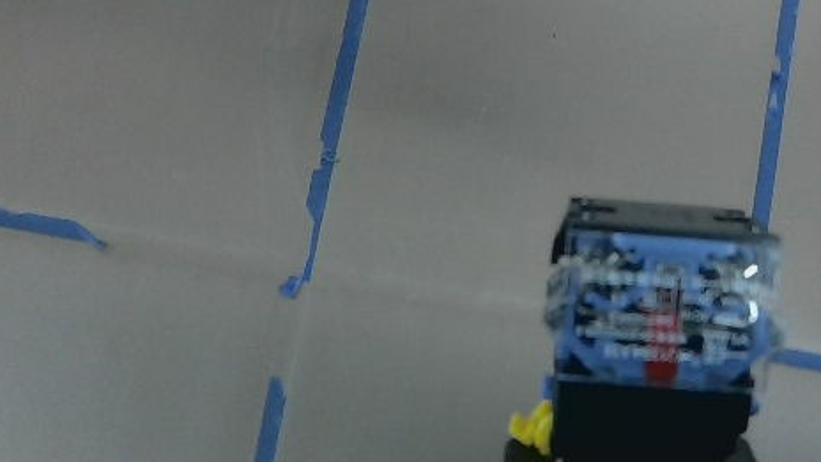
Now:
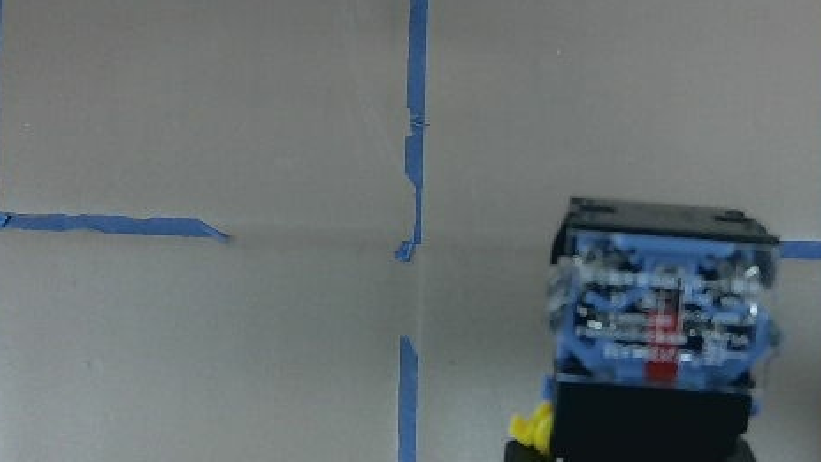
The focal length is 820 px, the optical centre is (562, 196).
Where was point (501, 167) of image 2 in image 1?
[408, 214]
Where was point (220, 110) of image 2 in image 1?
[124, 113]
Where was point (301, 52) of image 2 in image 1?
[221, 67]
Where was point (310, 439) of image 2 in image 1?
out of view
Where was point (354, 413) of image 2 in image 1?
[205, 454]
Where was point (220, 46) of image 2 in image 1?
[138, 49]
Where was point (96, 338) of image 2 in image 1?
out of view
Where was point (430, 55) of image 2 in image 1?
[354, 91]
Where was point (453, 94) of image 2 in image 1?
[371, 134]
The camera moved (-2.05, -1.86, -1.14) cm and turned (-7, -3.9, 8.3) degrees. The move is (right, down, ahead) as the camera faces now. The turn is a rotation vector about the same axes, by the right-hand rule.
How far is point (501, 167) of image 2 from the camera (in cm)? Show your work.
Match in image 1: (408, 214)
Lens distortion: small
With the camera's turn undone = (408, 214) rotated by (7, 3.9, -8.3) degrees = (462, 132)
Disparity in x = 462 - 501 = -39 px
Pixels from centre = 462 - 562 = -100 px
Depth = (focal length * move right - pixels from centre * move ahead) / disparity = (820 * (-2.05) - (-100) * (-1.14)) / (-39) = (-1681 - 114) / (-39) = -1795 / (-39) = 46.0 cm
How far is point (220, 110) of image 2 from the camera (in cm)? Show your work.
Match in image 1: (124, 113)
Lens distortion: small
With the camera's turn undone = (124, 113) rotated by (7, 3.9, -8.3) degrees = (173, 75)
Disparity in x = 173 - 220 = -47 px
Pixels from centre = 173 - 562 = -389 px
Depth = (focal length * move right - pixels from centre * move ahead) / disparity = (820 * (-2.05) - (-389) * (-1.14)) / (-47) = (-1681 - 443.46) / (-47) = -2124.46 / (-47) = 45.2 cm
